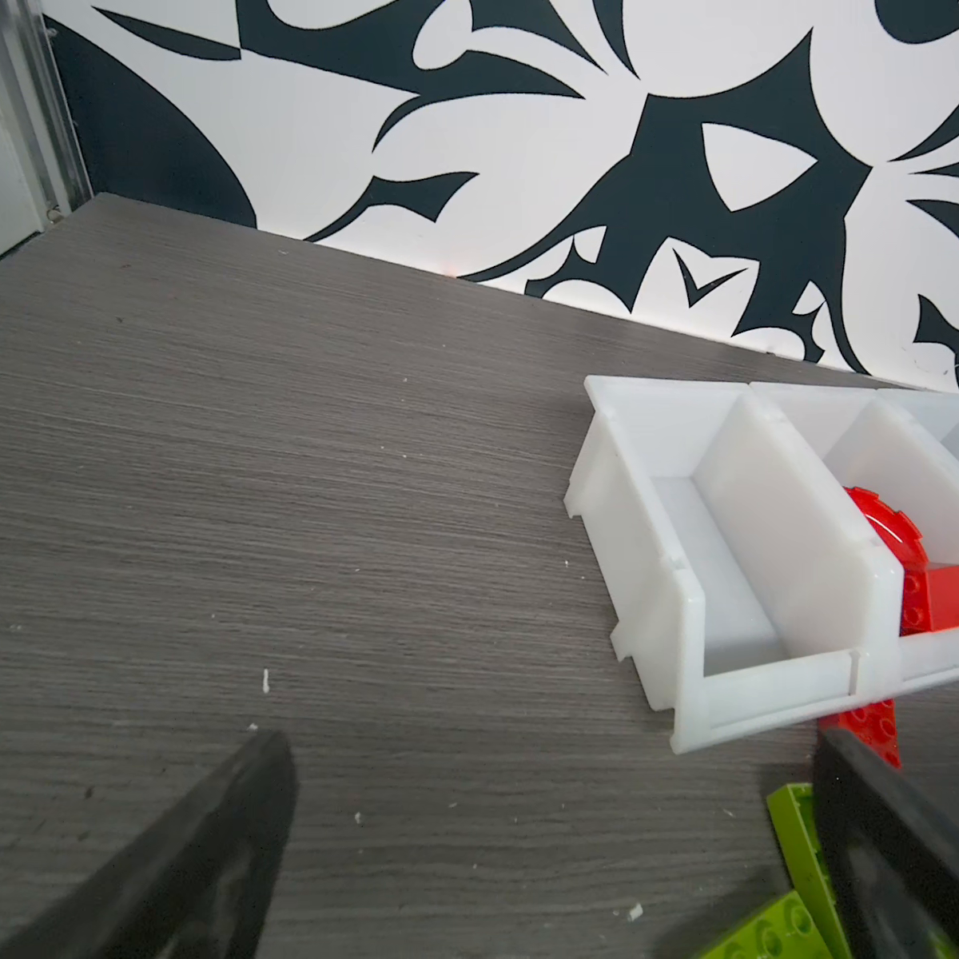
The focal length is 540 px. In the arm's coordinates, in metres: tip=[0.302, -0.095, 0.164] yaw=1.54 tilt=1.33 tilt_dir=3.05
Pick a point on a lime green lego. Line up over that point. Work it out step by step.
Lime green lego: at (790, 804)
Spot straight below the gripper: (428, 947)
Gap right in the image ≈ 0.150 m
Gap up in the image ≈ 0.047 m
Image right, in the arm's axes = (cos(yaw), sin(yaw)) = (cos(1.54), sin(1.54)) = (0.031, 1.000)
Image up, in the arm's axes = (-sin(yaw), cos(yaw)) = (-1.000, 0.031)
Move = gap right * image right + gap up * image up = 0.150 * (0.031, 1.000) + 0.047 * (-1.000, 0.031) = (-0.042, 0.151) m
Target = tip + move = (0.302, -0.095) + (-0.042, 0.151) = (0.260, 0.056) m
Distance to move = sqrt((-0.042)^2 + 0.151^2) = 0.157 m
Already lined up (within 0.02 m)? 0.157 >= 0.02, so no
